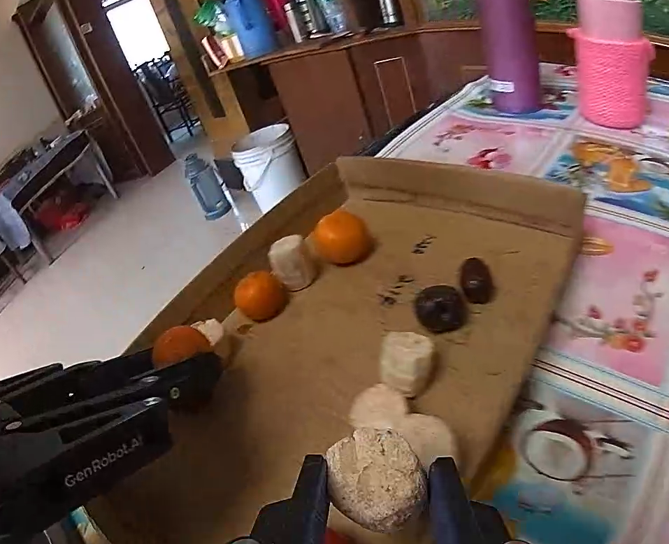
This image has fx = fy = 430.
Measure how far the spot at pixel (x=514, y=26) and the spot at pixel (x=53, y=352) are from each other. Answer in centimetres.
234 cm.
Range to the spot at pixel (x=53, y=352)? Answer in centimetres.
189 cm.
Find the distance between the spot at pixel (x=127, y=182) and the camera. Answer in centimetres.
369 cm.
